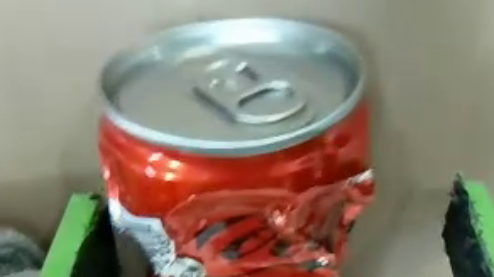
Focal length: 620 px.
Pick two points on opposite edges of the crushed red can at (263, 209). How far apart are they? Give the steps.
Physical size ≈ 5.4 cm
Edge pixels: (111, 220), (370, 202)
Size in pixels = √((370 - 111)² + (220 - 202)²) = 260 px
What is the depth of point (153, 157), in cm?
11.1
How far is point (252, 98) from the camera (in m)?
0.116
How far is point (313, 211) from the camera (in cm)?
11.7
